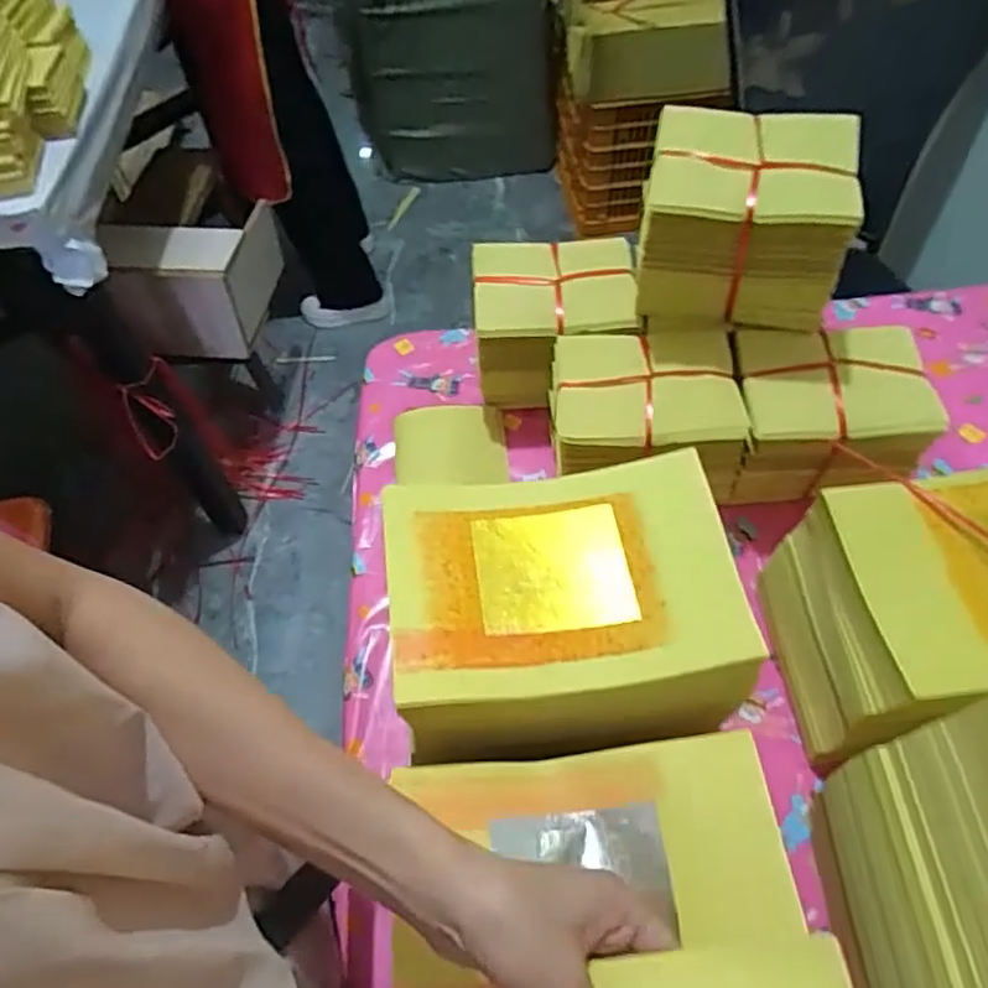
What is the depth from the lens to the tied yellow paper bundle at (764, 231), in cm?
62.9
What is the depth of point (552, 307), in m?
0.70
